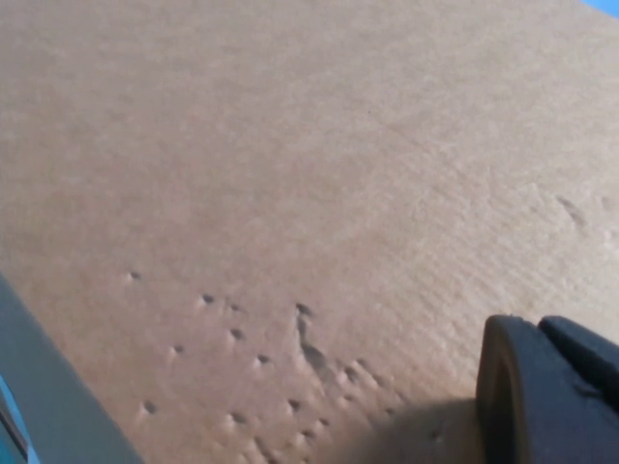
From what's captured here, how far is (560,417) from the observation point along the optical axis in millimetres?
81

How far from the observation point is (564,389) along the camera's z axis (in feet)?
0.290

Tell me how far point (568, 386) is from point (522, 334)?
18 mm

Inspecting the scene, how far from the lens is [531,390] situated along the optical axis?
0.287 feet

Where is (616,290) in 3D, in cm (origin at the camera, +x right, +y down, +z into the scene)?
(8.3, 1.3, 15.7)

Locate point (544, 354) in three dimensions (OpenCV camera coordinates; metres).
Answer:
(0.040, 0.019, 0.099)

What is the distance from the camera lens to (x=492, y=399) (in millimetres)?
109

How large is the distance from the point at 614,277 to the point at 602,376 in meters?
0.079

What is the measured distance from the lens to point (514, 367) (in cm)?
9.5

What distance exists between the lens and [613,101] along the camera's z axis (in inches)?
8.93

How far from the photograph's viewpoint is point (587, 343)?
0.103m

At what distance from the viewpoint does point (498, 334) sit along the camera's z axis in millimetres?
109

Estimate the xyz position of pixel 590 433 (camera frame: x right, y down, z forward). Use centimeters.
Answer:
(3.7, 2.5, 7.7)

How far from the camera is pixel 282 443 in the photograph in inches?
4.60
